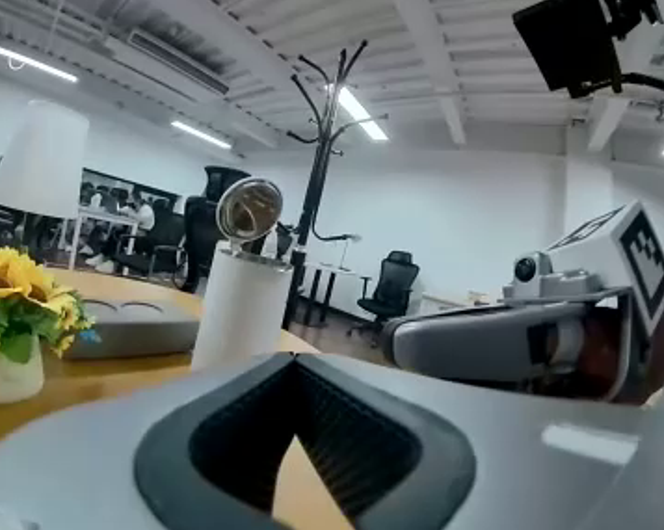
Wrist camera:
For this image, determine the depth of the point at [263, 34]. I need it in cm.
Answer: Approximately 218 centimetres.
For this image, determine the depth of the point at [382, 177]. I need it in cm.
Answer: Approximately 384 centimetres.
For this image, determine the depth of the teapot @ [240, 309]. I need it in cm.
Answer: Approximately 41 centimetres.
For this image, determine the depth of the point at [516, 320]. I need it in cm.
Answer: Approximately 13 centimetres.
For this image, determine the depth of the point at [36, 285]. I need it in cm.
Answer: Approximately 23 centimetres.
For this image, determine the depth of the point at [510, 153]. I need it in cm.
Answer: Approximately 316 centimetres.
